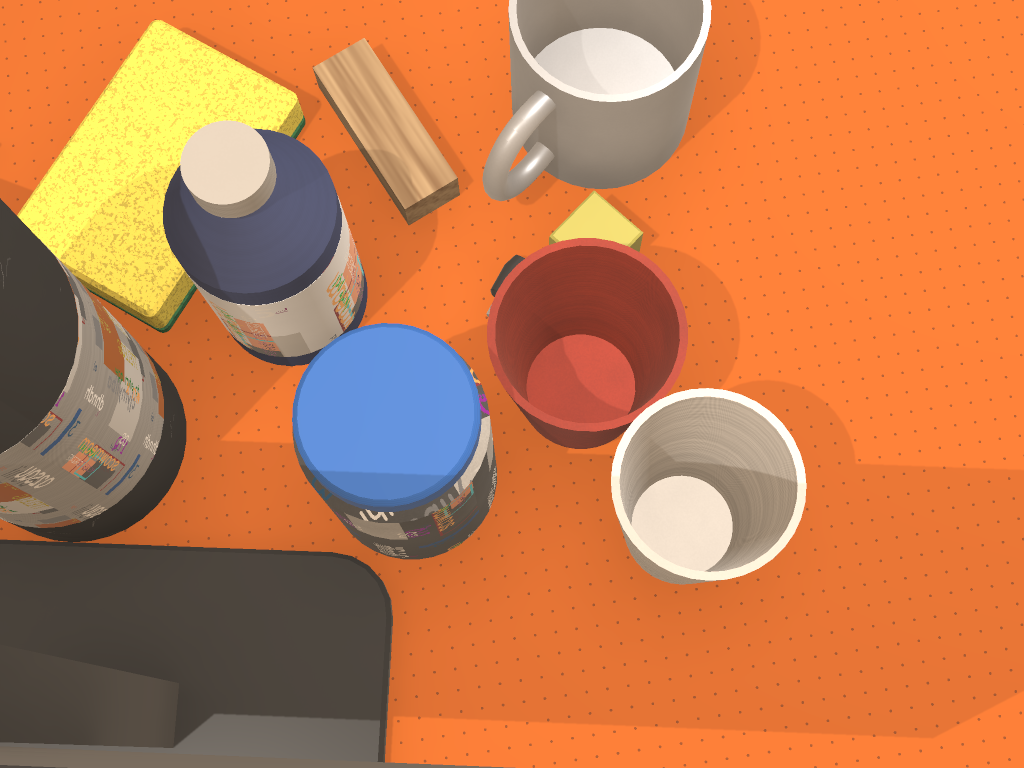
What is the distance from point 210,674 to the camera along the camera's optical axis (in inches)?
23.69

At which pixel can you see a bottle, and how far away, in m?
(265, 241), 0.528 m

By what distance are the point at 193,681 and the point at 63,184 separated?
21.3 cm

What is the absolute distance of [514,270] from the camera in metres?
0.56

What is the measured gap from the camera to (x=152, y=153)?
2.090 ft

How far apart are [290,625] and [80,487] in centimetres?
10.7

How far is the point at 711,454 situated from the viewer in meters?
0.59

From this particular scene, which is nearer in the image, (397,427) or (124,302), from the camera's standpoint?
(397,427)

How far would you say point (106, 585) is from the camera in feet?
2.00

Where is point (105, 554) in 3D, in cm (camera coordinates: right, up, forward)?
(-16.4, -6.9, 61.4)

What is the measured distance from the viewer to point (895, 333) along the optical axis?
25.25 inches

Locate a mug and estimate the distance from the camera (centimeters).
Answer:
(597, 64), 66.9 centimeters

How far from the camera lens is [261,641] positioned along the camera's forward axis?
0.60 metres

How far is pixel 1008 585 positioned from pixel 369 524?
267 millimetres

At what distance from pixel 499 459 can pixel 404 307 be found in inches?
3.06

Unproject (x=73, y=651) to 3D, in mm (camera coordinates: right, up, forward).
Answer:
(-175, -107, 605)

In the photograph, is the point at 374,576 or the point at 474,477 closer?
the point at 474,477

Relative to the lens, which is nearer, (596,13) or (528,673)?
(528,673)

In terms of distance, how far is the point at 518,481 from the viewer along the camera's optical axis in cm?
62.9
